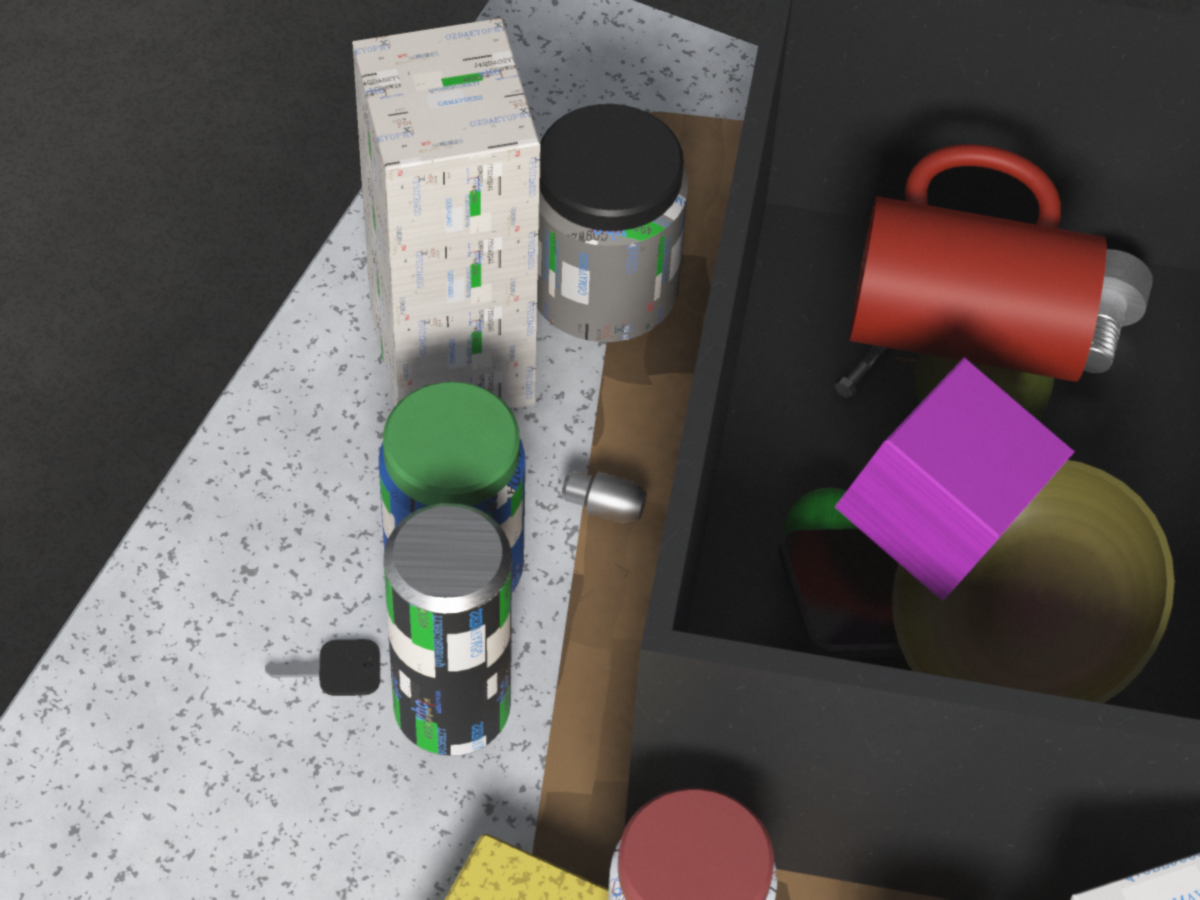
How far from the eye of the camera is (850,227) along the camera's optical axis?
137.6cm

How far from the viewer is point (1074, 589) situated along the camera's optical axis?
45.87 inches

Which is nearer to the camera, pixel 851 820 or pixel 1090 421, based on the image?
pixel 851 820

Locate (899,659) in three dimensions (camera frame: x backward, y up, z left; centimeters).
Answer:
(-123.4, -9.6, -13.8)

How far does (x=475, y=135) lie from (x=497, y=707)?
0.822 feet

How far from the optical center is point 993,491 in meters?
1.106

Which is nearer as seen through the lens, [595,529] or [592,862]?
[592,862]

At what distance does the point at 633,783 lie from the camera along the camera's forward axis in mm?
1134

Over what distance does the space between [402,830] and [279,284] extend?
1069 millimetres

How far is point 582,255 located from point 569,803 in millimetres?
262

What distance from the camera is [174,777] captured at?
1194 mm

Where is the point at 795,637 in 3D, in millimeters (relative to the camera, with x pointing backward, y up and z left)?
(-1239, -86, -90)

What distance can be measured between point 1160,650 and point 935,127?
0.911ft

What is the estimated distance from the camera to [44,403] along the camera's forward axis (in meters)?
2.120

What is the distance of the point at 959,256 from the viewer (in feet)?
3.914

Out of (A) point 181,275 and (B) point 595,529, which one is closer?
(B) point 595,529

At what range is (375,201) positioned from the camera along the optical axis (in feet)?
3.975
